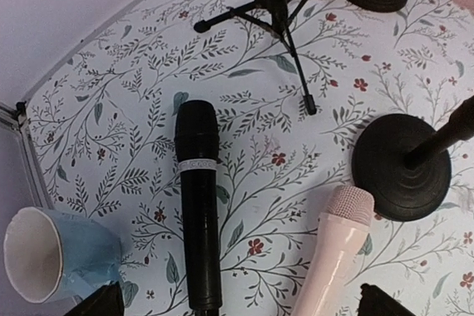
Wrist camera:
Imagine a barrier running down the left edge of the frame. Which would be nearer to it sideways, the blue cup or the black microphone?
the blue cup

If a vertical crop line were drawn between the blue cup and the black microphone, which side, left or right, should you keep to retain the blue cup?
left

